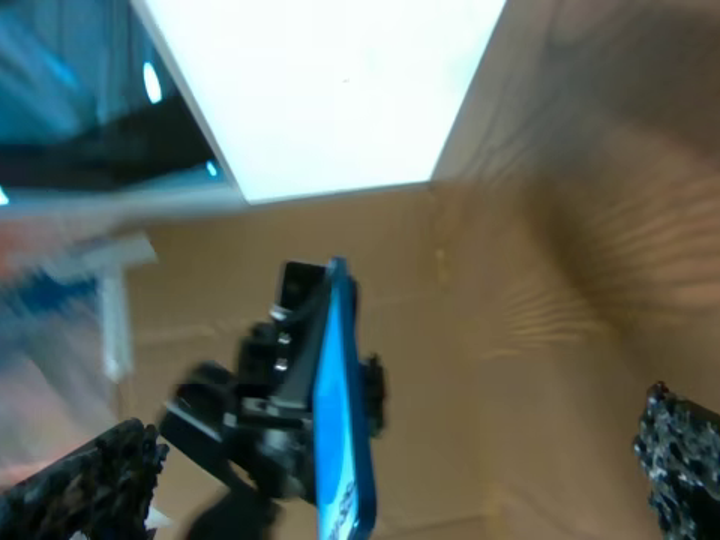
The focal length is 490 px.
closer to viewer the point at x=375, y=384 vs the point at x=324, y=149	point at x=375, y=384
extra camera distance the point at x=416, y=396 compared to the point at x=290, y=92 (cm)	26.5
straight-line distance the point at x=324, y=149 to the point at x=416, y=396 (cm)	45.2
more distant of the point at x=77, y=480 / the point at x=15, y=458	point at x=15, y=458
Euclidean distance the point at x=375, y=384 to the point at x=290, y=92 (cm)	40.7
the point at x=419, y=513 depth (cm)	82.8
measured distance the point at x=77, y=480 to the point at x=419, y=513 (cm)	85.9
